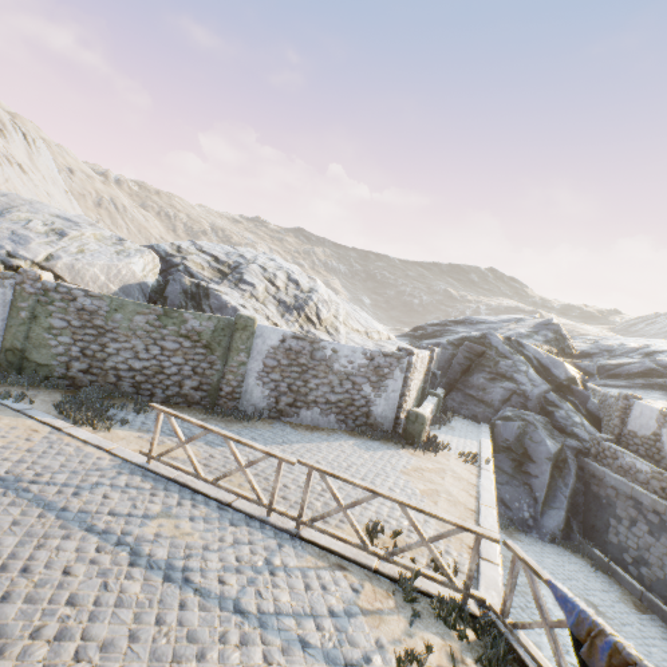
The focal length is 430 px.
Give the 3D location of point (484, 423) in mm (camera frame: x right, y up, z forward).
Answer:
(7325, -4349, 21573)

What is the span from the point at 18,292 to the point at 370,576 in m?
11.9

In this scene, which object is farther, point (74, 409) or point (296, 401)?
point (296, 401)

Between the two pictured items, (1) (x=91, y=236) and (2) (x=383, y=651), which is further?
(1) (x=91, y=236)

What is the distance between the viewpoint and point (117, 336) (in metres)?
12.8

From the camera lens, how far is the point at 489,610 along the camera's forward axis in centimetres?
689

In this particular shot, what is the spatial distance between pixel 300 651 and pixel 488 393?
62.8ft

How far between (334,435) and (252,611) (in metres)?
8.48

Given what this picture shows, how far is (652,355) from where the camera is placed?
29.1m

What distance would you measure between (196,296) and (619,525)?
60.2 ft

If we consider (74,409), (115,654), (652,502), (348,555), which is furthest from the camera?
(652,502)

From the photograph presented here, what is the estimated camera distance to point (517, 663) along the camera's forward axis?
6.11m

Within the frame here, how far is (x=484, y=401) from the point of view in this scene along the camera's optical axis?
22.6m

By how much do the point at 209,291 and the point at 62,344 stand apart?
215 inches

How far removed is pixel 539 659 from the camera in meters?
5.99

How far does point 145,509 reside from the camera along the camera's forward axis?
295 inches

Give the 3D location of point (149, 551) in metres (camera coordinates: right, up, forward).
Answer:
(-2.72, -3.19, 6.46)

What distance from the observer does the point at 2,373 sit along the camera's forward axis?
12122 mm

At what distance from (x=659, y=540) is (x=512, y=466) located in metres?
5.46

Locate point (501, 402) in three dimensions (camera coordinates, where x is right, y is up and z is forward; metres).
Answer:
(8.27, -3.34, 21.77)

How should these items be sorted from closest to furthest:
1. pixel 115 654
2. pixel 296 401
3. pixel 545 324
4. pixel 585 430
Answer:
pixel 115 654 → pixel 296 401 → pixel 585 430 → pixel 545 324

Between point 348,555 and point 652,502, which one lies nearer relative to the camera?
point 348,555

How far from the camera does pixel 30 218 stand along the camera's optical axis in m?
15.8
